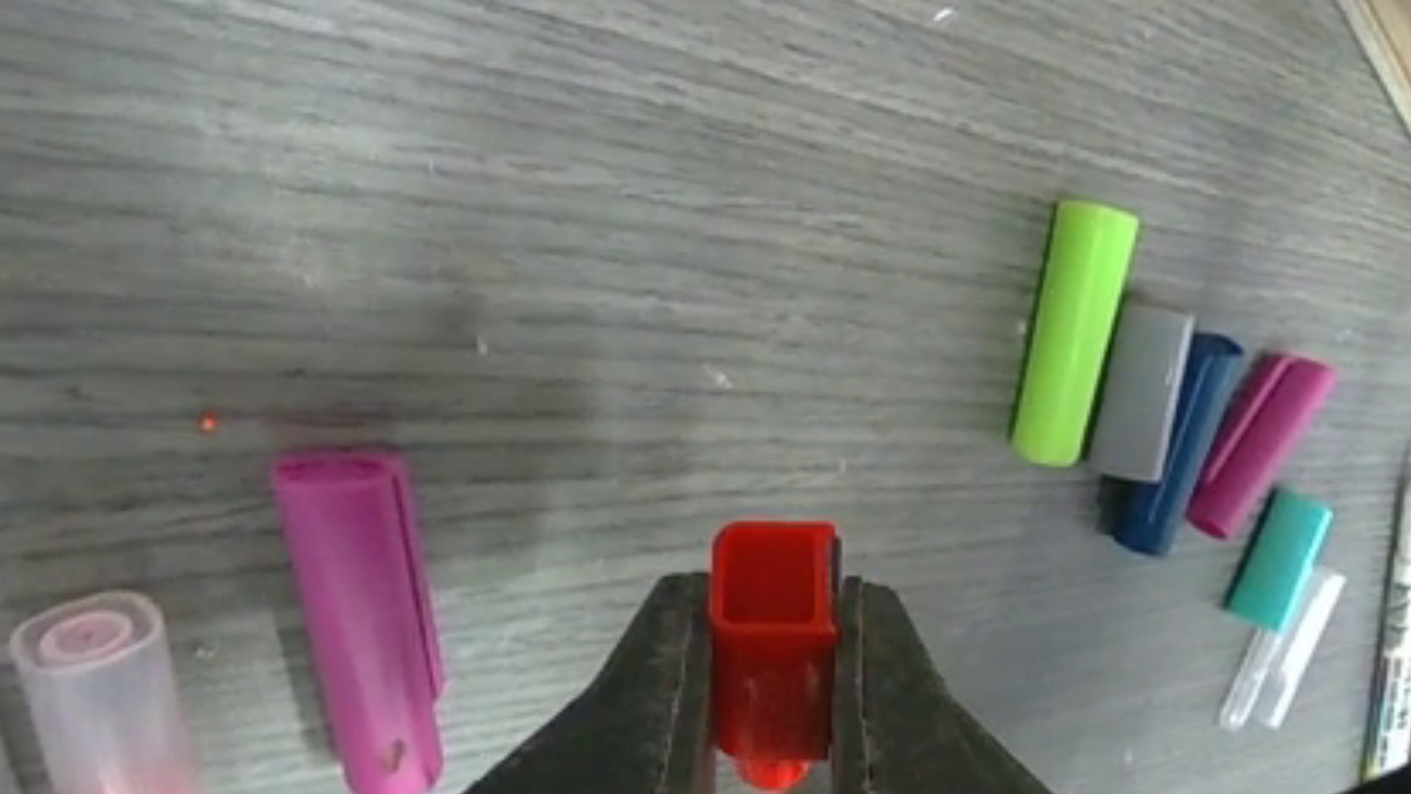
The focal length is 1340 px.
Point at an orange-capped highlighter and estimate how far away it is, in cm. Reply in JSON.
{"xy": [775, 632], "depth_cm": 12.2}
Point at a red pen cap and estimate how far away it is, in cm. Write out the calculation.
Location: (1276, 403)
Edge pixels: (1197, 527), (1305, 358)
Apparent size = sqrt((1305 - 1197)^2 + (527 - 358)^2) = 201 px
True size ≈ 4.1 cm
Depth = focal length * true size / apparent size = 1340 * 4.1 / 201 = 27.3 cm
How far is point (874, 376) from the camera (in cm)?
19.1
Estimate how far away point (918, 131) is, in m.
0.18
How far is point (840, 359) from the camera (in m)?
0.18
